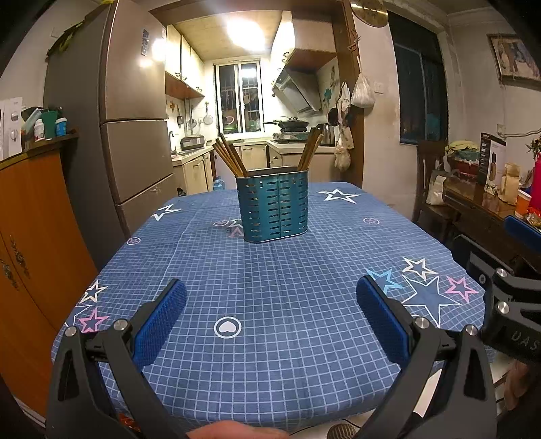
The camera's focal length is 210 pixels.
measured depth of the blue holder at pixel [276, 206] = 41.3 centimetres
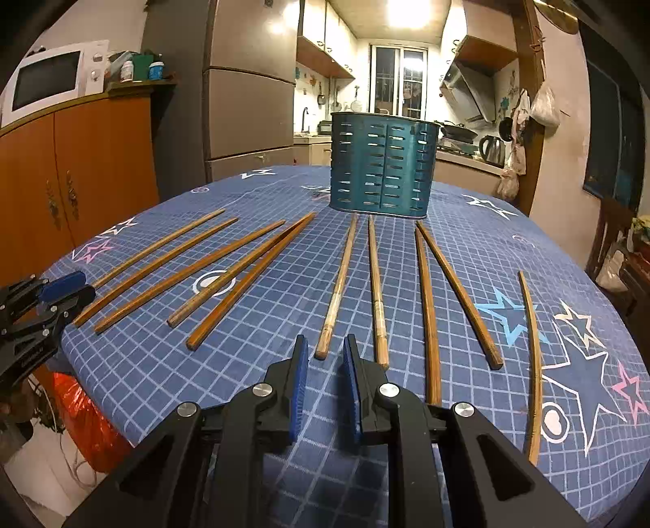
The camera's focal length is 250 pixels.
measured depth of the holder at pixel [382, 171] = 30.3 centimetres
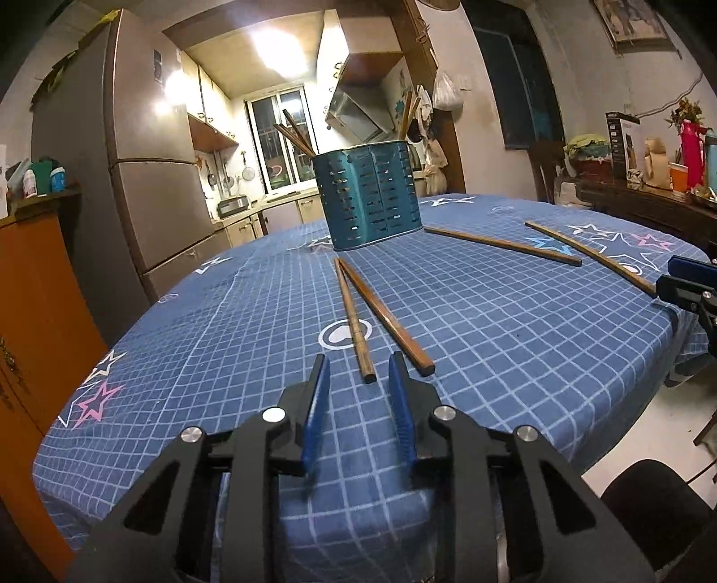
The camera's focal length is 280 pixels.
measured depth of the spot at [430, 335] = 15.7 centimetres
